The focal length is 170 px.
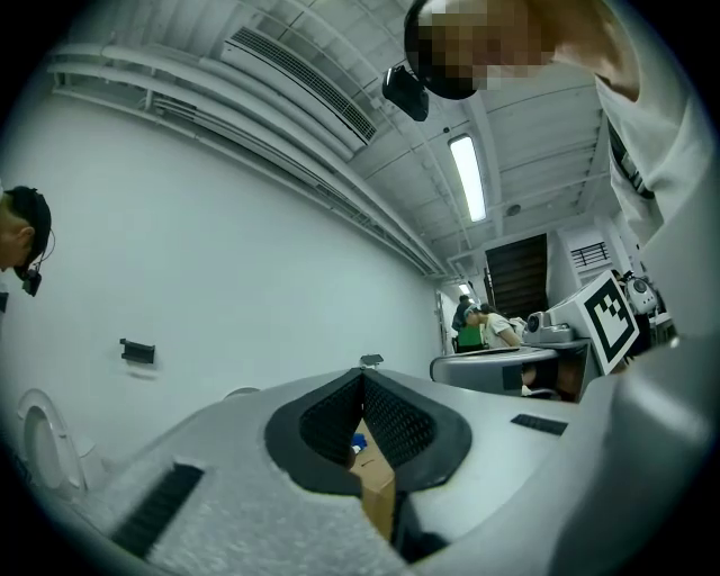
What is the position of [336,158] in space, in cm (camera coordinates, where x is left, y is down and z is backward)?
(17.5, -101.8, -116.0)

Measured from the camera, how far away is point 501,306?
3.513 meters

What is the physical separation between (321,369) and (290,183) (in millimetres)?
1571

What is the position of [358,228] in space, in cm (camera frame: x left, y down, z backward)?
(1.0, -72.7, -209.0)

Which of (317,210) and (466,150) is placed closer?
(466,150)

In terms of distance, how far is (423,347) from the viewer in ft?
9.478

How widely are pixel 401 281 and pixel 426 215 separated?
1095 millimetres

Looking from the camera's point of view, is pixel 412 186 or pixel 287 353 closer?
pixel 287 353

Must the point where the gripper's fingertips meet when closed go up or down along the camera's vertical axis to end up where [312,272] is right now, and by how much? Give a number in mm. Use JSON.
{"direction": "up", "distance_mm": 168}

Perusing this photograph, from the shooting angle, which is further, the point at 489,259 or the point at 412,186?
the point at 489,259

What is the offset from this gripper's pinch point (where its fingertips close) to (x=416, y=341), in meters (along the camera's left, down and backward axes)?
(-0.958, 0.872, -2.592)

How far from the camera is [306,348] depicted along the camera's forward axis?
47.49 inches

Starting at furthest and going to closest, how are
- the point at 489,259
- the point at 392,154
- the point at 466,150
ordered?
the point at 489,259
the point at 392,154
the point at 466,150

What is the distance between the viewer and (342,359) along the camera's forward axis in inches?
56.69

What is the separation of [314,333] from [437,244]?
9.001 feet

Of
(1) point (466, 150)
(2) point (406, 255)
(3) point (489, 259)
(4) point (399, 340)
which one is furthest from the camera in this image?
(3) point (489, 259)

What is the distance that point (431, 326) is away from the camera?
3.438 metres

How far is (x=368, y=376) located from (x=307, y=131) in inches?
61.16

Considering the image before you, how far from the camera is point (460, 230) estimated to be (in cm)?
256.3

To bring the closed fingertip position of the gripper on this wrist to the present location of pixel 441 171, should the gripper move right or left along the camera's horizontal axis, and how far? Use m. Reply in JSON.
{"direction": "right", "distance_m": 0.775}

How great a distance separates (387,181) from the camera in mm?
1761

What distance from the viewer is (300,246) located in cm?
137.2

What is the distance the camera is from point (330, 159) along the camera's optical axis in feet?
3.749

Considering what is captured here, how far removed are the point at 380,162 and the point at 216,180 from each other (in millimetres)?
1489

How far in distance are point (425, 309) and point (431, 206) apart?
2.037m

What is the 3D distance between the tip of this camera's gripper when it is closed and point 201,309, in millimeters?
1090

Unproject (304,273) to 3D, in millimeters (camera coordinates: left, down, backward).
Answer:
(445, -101, -1346)
